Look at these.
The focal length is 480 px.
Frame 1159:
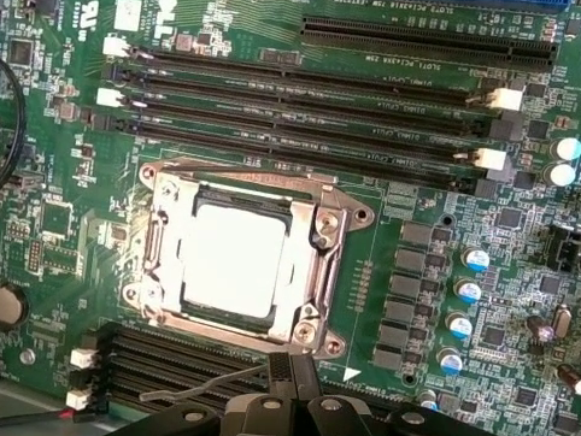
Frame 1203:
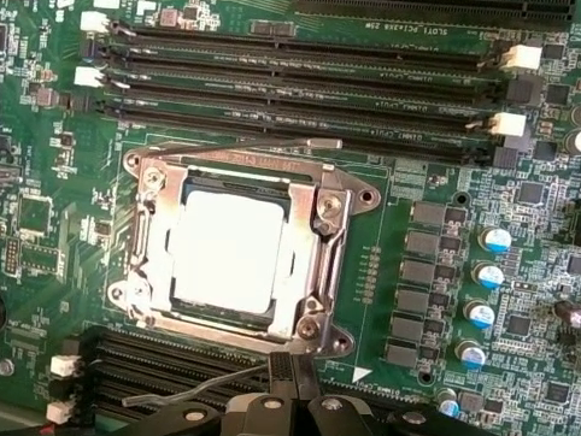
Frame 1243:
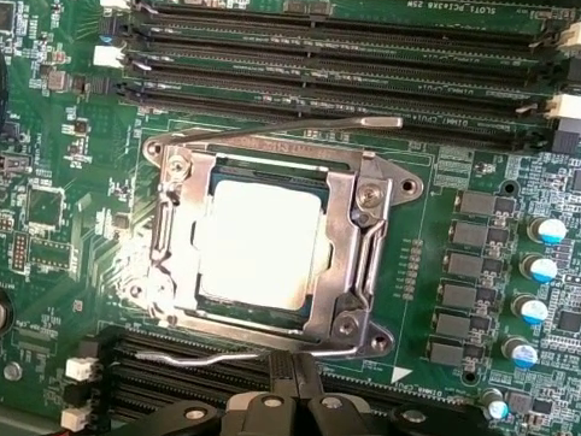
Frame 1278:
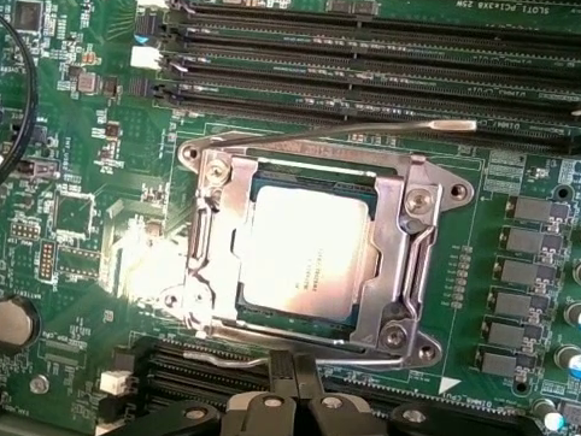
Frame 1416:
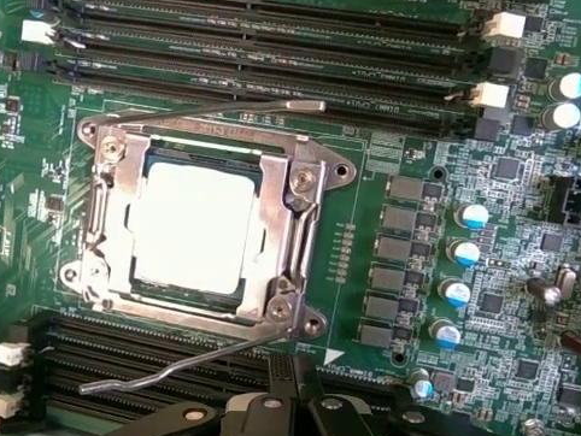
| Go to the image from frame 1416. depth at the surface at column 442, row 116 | 16.0 centimeters. |
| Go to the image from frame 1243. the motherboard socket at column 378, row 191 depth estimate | 16.2 centimeters. |
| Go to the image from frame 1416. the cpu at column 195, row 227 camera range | 16.5 centimeters. |
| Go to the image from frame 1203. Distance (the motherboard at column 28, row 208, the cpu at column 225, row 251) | 9.5 centimeters. |
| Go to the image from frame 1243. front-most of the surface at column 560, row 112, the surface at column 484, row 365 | The surface at column 560, row 112. |
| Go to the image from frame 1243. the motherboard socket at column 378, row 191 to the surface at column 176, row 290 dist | 8.1 centimeters. |
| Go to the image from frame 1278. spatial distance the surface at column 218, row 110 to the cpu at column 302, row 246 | 5.7 centimeters. |
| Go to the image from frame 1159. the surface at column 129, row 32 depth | 20.4 centimeters. |
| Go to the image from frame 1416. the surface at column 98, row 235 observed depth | 17.0 centimeters. |
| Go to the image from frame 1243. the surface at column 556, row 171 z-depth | 16.1 centimeters. |
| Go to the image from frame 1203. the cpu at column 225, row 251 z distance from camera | 17.9 centimeters. |
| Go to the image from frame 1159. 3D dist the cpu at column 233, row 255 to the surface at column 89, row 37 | 11.8 centimeters. |
